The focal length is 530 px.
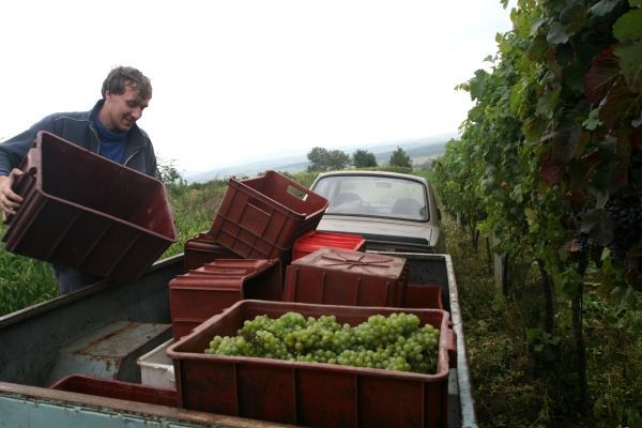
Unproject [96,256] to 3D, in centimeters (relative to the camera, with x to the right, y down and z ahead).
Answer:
(-125, 23, 296)

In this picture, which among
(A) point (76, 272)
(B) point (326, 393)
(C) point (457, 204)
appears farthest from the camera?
(C) point (457, 204)

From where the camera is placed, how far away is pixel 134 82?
11.1ft

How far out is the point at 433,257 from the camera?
13.4ft

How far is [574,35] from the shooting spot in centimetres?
179

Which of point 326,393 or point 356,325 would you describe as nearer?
point 326,393

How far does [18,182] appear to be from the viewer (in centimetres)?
293

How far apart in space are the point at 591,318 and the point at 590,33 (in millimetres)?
4513

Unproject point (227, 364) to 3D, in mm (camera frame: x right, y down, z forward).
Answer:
(-292, 468, 1662)

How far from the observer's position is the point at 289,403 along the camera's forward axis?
1.62 metres

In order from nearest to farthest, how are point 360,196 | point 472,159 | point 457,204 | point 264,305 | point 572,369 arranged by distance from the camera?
point 264,305 → point 572,369 → point 360,196 → point 472,159 → point 457,204

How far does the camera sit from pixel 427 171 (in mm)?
35500

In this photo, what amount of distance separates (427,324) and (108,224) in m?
1.81

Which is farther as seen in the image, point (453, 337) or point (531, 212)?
point (531, 212)

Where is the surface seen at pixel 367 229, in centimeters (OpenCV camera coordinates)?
(46, 15, 525)

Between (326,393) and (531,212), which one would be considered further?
(531,212)

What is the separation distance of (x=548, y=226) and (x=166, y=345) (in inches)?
86.8

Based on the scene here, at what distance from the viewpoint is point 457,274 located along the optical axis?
27.5 feet

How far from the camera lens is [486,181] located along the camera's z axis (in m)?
4.72

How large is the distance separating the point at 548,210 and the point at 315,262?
1473mm

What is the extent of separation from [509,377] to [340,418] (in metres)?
3.35

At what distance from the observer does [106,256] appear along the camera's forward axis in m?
2.98

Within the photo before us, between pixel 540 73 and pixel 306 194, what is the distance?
241 centimetres
